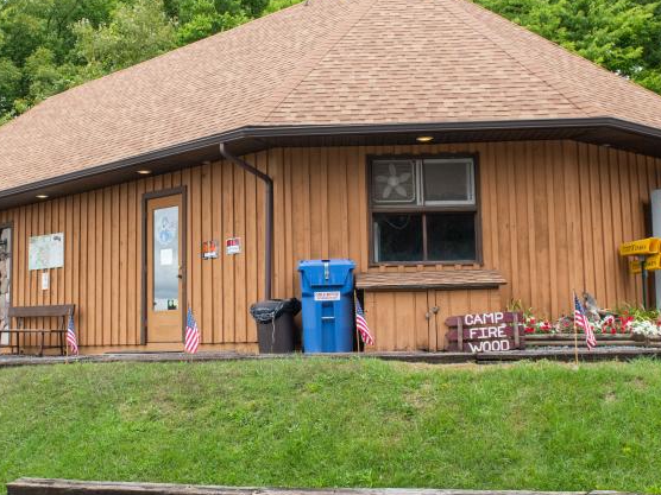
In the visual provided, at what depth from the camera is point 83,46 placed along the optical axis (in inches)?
1266

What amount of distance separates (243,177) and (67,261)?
4185 mm

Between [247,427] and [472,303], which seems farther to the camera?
[472,303]

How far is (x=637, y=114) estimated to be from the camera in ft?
44.6

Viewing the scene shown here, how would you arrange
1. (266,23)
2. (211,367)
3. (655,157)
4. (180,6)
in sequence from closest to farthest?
(211,367)
(655,157)
(266,23)
(180,6)

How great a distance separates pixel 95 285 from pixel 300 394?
7.25m

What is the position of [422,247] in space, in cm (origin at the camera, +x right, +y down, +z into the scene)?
(113, 0, 1238)

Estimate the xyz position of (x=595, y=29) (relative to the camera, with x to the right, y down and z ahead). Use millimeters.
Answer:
(6977, -5803, 26980)

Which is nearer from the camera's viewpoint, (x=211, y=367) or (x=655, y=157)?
(x=211, y=367)

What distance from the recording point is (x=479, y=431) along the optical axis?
7.49 meters

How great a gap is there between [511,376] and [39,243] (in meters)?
10.1

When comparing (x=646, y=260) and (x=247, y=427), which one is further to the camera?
(x=646, y=260)

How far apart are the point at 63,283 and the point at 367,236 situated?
19.0ft

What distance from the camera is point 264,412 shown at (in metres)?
8.36

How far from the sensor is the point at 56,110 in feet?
69.8

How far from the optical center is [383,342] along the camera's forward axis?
457 inches

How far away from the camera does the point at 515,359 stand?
9511 mm

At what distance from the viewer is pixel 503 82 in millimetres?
12731

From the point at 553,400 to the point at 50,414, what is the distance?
4578mm

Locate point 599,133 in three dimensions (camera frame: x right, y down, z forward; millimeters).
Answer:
(3251, -1386, 12361)

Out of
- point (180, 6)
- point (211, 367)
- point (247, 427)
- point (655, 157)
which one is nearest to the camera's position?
point (247, 427)

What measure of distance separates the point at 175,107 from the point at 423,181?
4956mm

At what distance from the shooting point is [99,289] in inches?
586
